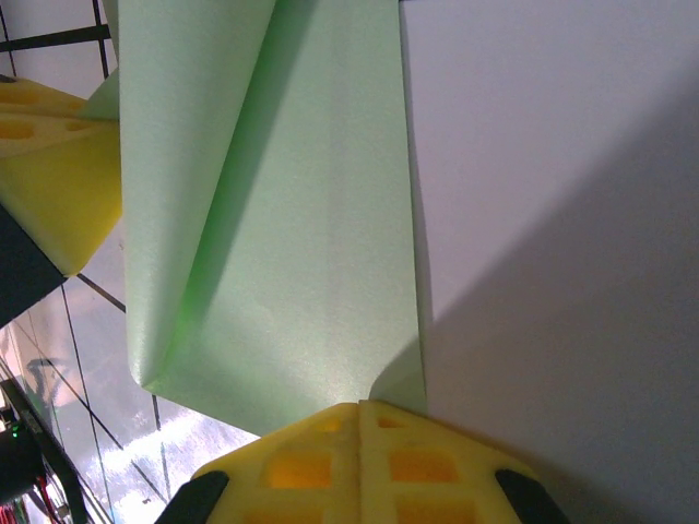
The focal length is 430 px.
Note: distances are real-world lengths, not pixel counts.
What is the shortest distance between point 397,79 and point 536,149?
0.03 metres

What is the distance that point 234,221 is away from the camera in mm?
107

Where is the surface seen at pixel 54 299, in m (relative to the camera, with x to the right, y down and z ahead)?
(-0.175, 0.020, 0.253)

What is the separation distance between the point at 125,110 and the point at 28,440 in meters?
0.45

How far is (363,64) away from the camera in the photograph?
0.07 metres

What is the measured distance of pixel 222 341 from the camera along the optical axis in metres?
0.13

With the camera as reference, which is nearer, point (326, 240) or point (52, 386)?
point (326, 240)

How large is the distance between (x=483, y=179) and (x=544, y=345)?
26 mm

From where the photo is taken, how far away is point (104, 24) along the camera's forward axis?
0.13m

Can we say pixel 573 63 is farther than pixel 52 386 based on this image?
No

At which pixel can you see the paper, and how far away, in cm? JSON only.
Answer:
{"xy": [295, 252], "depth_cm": 9.5}

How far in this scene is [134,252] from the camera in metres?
0.10

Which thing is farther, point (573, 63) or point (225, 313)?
point (225, 313)

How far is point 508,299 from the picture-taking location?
6.5cm

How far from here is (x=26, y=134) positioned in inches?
4.00

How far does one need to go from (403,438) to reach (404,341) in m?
0.02

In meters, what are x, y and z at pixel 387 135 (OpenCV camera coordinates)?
(0.006, -0.022, 0.072)

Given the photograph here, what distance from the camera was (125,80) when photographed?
0.08 m
